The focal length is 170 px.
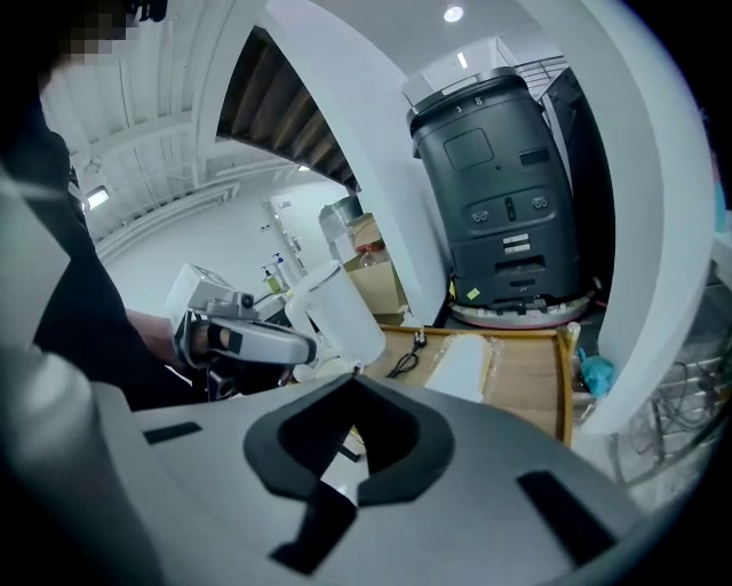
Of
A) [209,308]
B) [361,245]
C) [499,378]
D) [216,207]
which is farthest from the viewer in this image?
[216,207]

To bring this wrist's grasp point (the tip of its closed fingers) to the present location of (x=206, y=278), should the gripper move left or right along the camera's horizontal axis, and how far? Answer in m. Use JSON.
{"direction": "left", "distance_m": 0.167}

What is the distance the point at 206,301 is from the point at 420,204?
0.985 metres

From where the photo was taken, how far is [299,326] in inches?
13.05

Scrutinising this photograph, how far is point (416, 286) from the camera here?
0.774 m

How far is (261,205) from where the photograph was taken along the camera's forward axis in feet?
9.268

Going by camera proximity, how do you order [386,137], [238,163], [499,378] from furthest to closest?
[238,163], [386,137], [499,378]

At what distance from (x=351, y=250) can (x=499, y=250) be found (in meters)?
1.107

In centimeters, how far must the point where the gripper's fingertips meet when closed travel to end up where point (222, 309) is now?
16.1

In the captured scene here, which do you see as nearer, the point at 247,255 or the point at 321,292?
the point at 321,292

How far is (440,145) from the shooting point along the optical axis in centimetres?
49.7

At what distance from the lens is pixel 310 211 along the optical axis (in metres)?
3.430

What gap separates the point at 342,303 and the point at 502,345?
13.65 inches

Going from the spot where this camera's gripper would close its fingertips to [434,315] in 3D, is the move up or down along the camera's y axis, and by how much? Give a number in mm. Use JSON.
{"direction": "down", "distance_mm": 66}

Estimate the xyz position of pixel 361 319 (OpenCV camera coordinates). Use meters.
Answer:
(0.007, 0.067, 0.419)

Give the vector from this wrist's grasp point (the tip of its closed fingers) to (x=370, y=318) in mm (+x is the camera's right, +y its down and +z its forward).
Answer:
(36, 15, 338)

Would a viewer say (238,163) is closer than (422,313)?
No

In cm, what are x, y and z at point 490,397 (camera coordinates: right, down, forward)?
(21.3, 17.1, 21.6)

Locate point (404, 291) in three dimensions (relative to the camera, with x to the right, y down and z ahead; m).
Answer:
(0.222, -0.006, 0.833)

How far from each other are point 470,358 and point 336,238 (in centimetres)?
142.2

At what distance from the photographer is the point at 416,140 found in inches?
22.21

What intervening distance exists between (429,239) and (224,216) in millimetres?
3264

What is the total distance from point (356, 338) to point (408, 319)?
399 mm

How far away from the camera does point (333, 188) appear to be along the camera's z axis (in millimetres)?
3733

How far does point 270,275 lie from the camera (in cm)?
109.2

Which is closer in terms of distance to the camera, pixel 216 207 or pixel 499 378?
pixel 499 378

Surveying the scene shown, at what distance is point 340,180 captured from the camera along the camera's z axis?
243.5 centimetres
